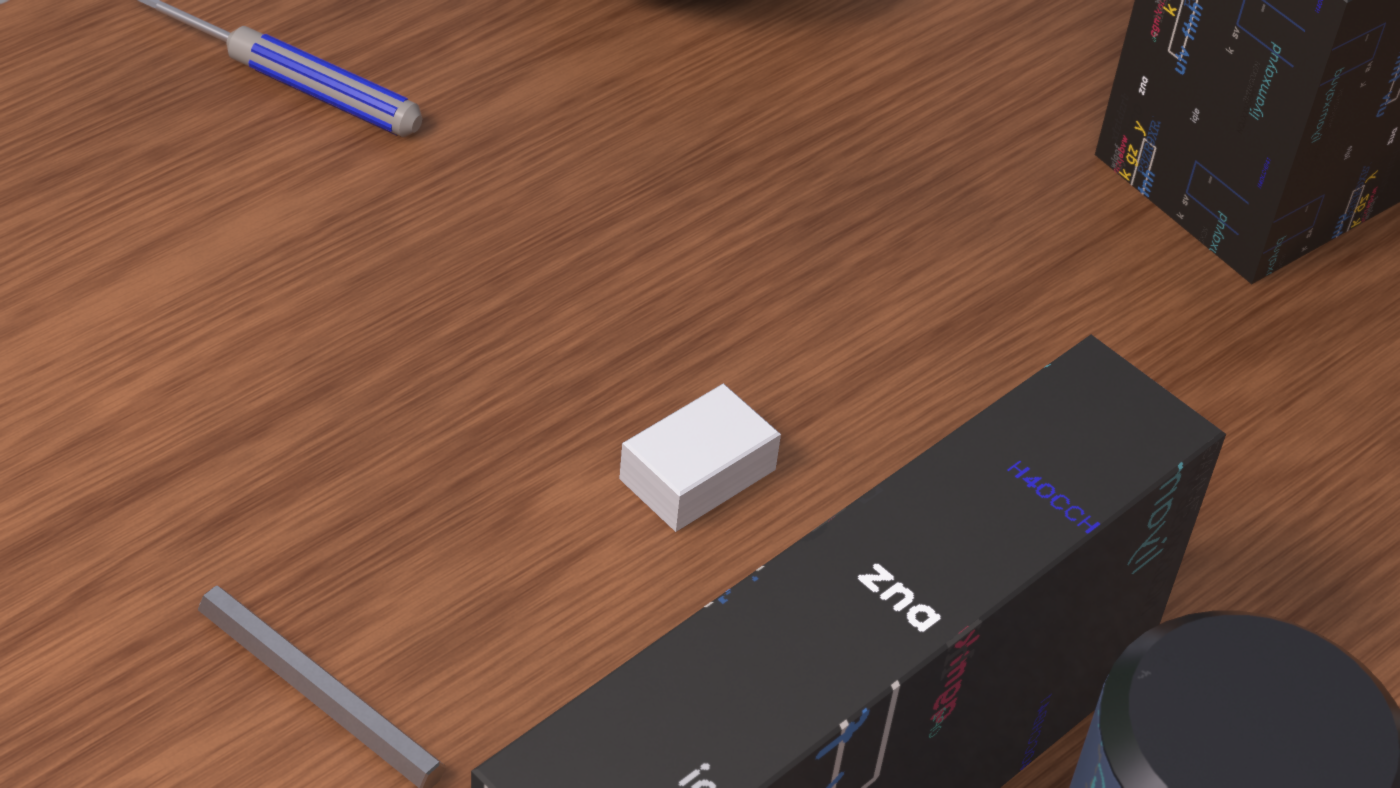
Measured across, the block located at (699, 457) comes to 25 mm.
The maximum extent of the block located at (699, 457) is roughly 36 mm.
